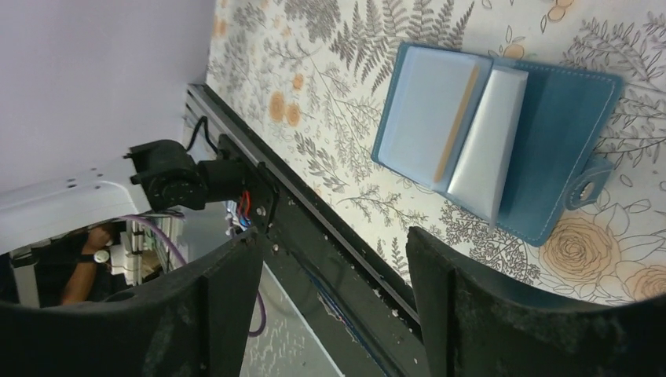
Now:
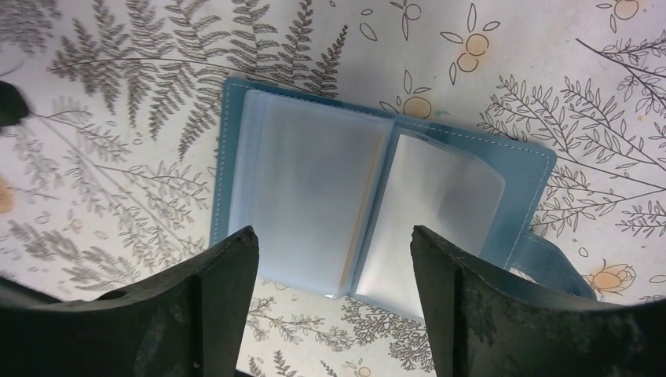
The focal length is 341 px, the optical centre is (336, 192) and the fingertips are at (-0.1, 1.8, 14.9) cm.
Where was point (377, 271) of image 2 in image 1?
[462, 175]
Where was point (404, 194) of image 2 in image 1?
[487, 114]
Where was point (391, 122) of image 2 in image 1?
[489, 62]
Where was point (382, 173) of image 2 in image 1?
[478, 100]
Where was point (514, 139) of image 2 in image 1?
[593, 72]
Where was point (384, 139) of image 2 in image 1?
[479, 74]
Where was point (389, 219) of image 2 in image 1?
[475, 136]
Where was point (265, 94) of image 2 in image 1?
[415, 49]
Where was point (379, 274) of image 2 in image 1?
[464, 178]
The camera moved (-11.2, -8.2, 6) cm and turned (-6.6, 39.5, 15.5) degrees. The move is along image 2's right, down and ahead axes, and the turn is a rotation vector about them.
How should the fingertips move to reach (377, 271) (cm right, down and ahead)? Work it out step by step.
Same point in image 1: (462, 175)
Lens distortion: small
With the camera's turn undone = (462, 175) rotated by (6.6, -39.5, -15.5) degrees = (205, 134)
Disparity in x = 205 - 377 = -172 px
Pixels from centre = 205 - 336 = -131 px
Depth = (focal length * move right - pixels from centre * move ahead) / disparity = (341 * (-11.2) - (-131) * 6) / (-172) = (-3819.2 - (-786)) / (-172) = -3033.2 / (-172) = 17.6 cm
Right of the camera = (x - centre x) * depth / focal length = (377 - 336) * 17.6 / 341 = 2.1 cm
Down from the camera = (y - centre y) * depth / focal length = (271 - 192) * 17.6 / 341 = 4.1 cm
Offset = (right, down, depth) - fingertips = (2.1, 4.1, 17.6) - (-0.1, 1.8, 14.9) = (2.2, 2.3, 2.7) cm
Between the fingers? no
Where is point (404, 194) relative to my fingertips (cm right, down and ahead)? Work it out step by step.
Same point in image 1: (487, 114)
Lens distortion: small
With the camera's turn undone = (487, 114) rotated by (6.6, -39.5, -15.5) degrees = (212, 68)
Disparity in x = 212 - 404 = -192 px
Pixels from centre = 212 - 336 = -124 px
Depth = (focal length * move right - pixels from centre * move ahead) / disparity = (341 * (-11.2) - (-124) * 6) / (-192) = (-3819.2 - (-744)) / (-192) = -3075.2 / (-192) = 16.0 cm
Right of the camera = (x - centre x) * depth / focal length = (404 - 336) * 16.0 / 341 = 3.2 cm
Down from the camera = (y - centre y) * depth / focal length = (194 - 192) * 16.0 / 341 = 0.1 cm
Offset = (right, down, depth) - fingertips = (3.2, 0.1, 16.0) - (-0.1, 1.8, 14.9) = (3.3, -1.7, 1.1) cm
Between the fingers? no
